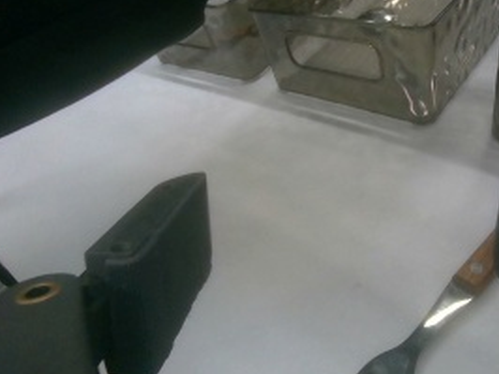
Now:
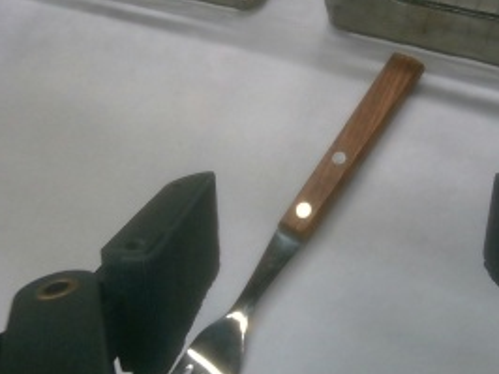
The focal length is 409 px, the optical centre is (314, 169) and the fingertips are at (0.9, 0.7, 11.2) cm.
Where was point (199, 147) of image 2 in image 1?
[378, 215]
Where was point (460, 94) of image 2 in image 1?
out of view
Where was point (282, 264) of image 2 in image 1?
[452, 313]
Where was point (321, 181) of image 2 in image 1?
[491, 250]
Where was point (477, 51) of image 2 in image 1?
out of view
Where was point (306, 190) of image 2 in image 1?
[478, 255]
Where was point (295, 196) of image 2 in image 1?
[464, 262]
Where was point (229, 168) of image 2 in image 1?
[403, 234]
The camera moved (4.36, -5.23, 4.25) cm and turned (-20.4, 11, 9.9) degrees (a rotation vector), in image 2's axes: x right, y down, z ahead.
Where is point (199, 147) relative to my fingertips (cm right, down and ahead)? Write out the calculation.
Same point in image 1: (378, 215)
Lens distortion: small
Corrected for the turn = (378, 215) rotated by (20.4, -11, -9.9) degrees = (293, 63)
Disparity in x = 293 − 199 = 94 px
Pixels from centre = 293 − 314 = -21 px
Depth = (focal length × move right − pixels from centre × move ahead) ÷ disparity = (409 × 4.36 − (-21) × 4.25) ÷ 94 = (1783.24 − (-89.25)) ÷ 94 = 1872.49 ÷ 94 = 19.9 cm
Right of the camera = (x − centre x) × depth ÷ focal length = (199 − 314) × 19.9 ÷ 409 = -5.6 cm
Down from the camera = (y − centre y) × depth ÷ focal length = (147 − 169) × 19.9 ÷ 409 = -1.1 cm
From the fingertips = (right, down, depth) − fingertips = (-5.6, -1.1, 19.9) − (0.9, 0.7, 11.2) = (-6.5, -1.8, 8.7) cm
Between the fingers? no
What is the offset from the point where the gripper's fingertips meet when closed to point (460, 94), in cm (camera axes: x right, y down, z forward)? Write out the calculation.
Same point in image 1: out of view, so can't triangulate
Depth by eye ≈ 18.7 cm
Right of the camera = (x − centre x) × depth ÷ focal length = (460 − 314) × 18.7 ÷ 409 = 6.7 cm
Down from the camera = (y − centre y) × depth ÷ focal length = (94 − 169) × 18.7 ÷ 409 = -3.4 cm
From the fingertips = (right, down, depth) − fingertips = (6.7, -3.4, 18.7) − (0.9, 0.7, 11.2) = (5.8, -4.1, 7.5) cm
Between the fingers? no
